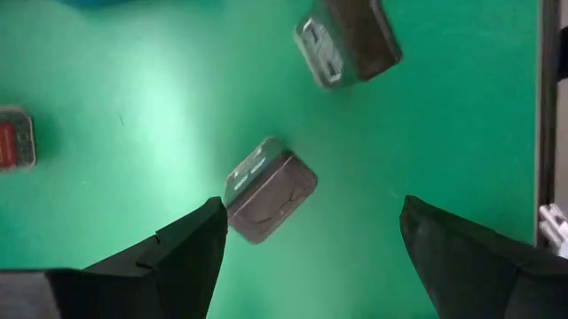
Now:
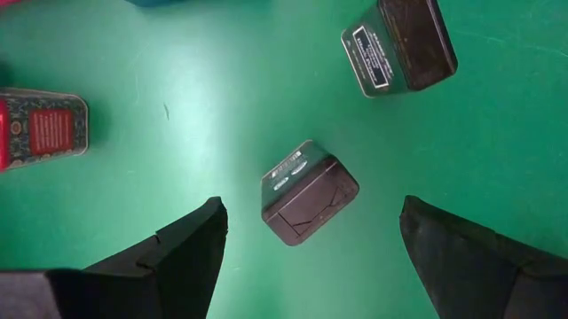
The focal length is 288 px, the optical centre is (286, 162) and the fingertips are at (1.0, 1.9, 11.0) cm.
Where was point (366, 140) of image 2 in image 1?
[325, 132]
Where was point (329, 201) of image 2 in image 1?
[288, 196]
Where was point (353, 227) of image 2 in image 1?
[316, 220]
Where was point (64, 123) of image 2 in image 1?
[4, 138]
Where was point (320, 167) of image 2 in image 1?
[278, 162]
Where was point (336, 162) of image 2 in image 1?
[292, 156]
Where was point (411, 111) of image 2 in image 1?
[367, 100]
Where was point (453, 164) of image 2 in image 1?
[410, 149]
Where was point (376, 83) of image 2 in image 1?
[331, 75]
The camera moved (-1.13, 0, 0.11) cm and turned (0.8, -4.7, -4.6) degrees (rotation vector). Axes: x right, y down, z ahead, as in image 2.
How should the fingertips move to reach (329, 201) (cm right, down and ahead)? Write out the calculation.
Same point in image 1: (288, 196)
Lens distortion: small
With the camera's turn undone = (288, 196) rotated by (-0.8, 4.7, 4.6) degrees = (309, 201)
Parallax in x = 309 − 329 = -20 px
Pixels from centre = 309 − 286 = 23 px
Depth = (focal length × move right − pixels from centre × move ahead) / parallax = (288 × (-1.13) − 23 × 0.11) / (-20) = (-325.44 − 2.53) / (-20) = -327.97 / (-20) = 16.4 cm
Right of the camera = (x − centre x) × depth / focal length = (329 − 286) × 16.4 / 288 = 2.4 cm
Down from the camera = (y − centre y) × depth / focal length = (201 − 162) × 16.4 / 288 = 2.2 cm
Offset = (right, down, depth) − fingertips = (2.4, 2.2, 16.4) − (1.0, 1.9, 11.0) = (1.4, 0.3, 5.4) cm
Would closing now pinch that exact spot? no
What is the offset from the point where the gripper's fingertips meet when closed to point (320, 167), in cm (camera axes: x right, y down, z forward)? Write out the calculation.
Same point in image 1: (278, 162)
Lens distortion: small
With the camera's turn undone = (278, 162) rotated by (-0.8, 4.7, 4.6) degrees = (301, 166)
Parallax in x = 301 − 320 = -19 px
Pixels from centre = 301 − 286 = 15 px
Depth = (focal length × move right − pixels from centre × move ahead) / parallax = (288 × (-1.13) − 15 × 0.11) / (-19) = (-325.44 − 1.65) / (-19) = -327.09 / (-19) = 17.2 cm
Right of the camera = (x − centre x) × depth / focal length = (320 − 286) × 17.2 / 288 = 2.0 cm
Down from the camera = (y − centre y) × depth / focal length = (167 − 162) × 17.2 / 288 = 0.3 cm
Offset = (right, down, depth) − fingertips = (2.0, 0.3, 17.2) − (1.0, 1.9, 11.0) = (1.0, -1.6, 6.2) cm
Would closing now pinch that exact spot? no
